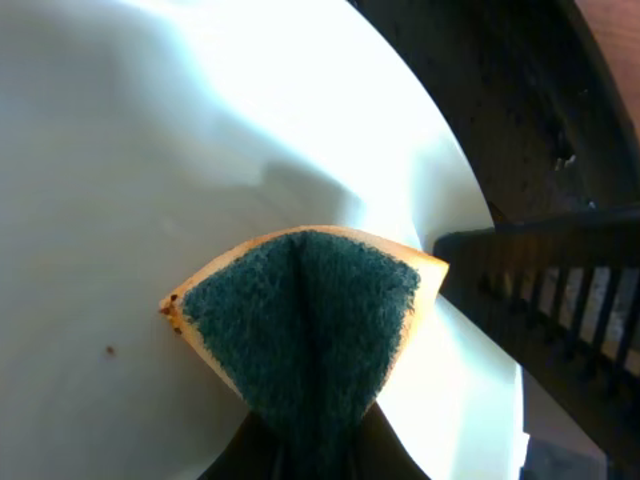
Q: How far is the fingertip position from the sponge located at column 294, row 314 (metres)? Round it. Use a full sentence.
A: The straight-line distance between the gripper tips and the sponge is 0.03 m.
